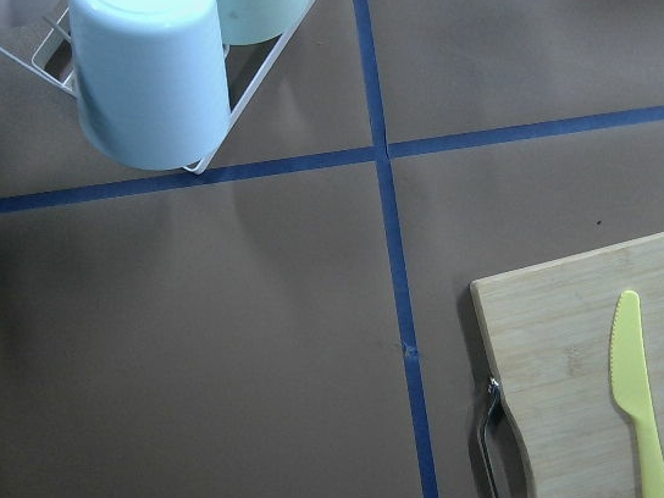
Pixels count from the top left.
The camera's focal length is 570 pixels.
Judging by eye, the spot at (575, 4) is 15.0 in from the camera.
The distance from the camera to the spot at (191, 339) is 14.8 in.
Going straight from the spot at (575, 4) to the spot at (295, 149) covers 8.4 in.
The straight-line distance between the spot at (191, 339) and the spot at (508, 465) is 8.8 in.
The distance from the camera to the spot at (624, 155) is 14.8 in.
Relative to the camera, the spot at (211, 402) sits at a depth of 14.7 in.
